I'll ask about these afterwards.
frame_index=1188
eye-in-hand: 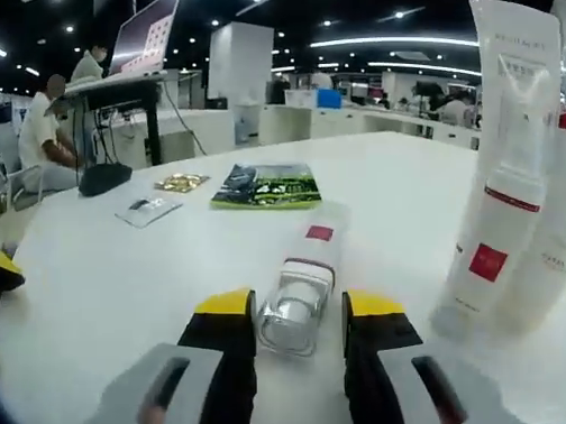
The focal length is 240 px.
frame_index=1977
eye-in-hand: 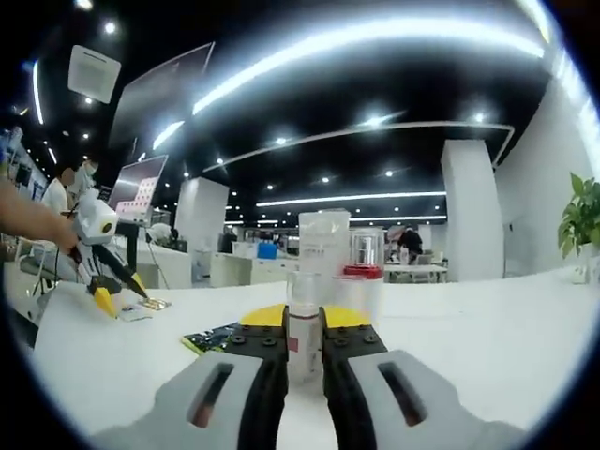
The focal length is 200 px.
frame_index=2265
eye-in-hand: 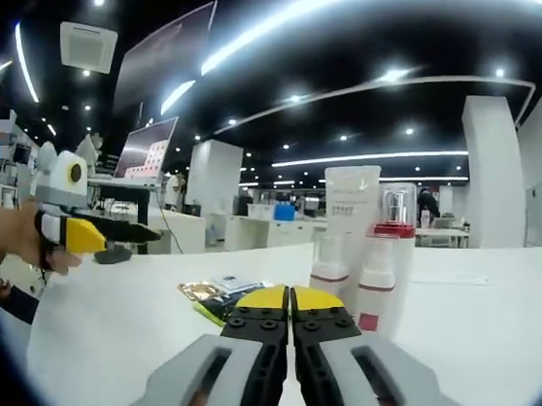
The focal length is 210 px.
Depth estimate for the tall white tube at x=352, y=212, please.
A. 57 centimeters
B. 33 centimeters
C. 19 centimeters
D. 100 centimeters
C.

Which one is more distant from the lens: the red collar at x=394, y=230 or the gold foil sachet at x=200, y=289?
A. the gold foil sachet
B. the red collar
A.

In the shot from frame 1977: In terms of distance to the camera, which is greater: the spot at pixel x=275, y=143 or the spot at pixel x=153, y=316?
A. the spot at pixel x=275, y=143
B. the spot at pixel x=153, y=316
A.

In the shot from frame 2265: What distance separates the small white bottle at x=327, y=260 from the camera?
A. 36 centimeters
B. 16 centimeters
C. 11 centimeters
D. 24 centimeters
B.

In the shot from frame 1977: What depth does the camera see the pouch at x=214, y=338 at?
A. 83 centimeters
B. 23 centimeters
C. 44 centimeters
B.

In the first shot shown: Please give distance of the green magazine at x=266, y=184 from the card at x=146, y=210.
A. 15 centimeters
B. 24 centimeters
A.

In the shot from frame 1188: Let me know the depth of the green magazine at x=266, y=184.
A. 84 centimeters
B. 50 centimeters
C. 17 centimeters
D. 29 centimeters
D.

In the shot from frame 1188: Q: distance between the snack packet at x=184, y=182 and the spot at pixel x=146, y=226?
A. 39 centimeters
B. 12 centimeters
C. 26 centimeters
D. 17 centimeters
B.

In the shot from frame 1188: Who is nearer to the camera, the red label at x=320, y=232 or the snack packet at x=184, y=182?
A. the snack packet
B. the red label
B.

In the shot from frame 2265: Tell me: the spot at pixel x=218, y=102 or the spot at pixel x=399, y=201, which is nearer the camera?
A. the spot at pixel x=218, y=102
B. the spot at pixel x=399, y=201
B.

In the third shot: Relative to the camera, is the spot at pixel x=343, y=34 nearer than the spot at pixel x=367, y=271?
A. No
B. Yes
A.

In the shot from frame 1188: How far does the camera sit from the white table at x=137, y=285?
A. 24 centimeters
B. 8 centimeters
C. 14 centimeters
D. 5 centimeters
C.

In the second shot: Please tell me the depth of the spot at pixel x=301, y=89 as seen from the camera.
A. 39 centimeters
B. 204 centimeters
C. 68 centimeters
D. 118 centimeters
B.

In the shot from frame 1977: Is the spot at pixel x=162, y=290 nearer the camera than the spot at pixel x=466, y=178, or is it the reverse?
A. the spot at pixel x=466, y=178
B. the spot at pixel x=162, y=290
B.

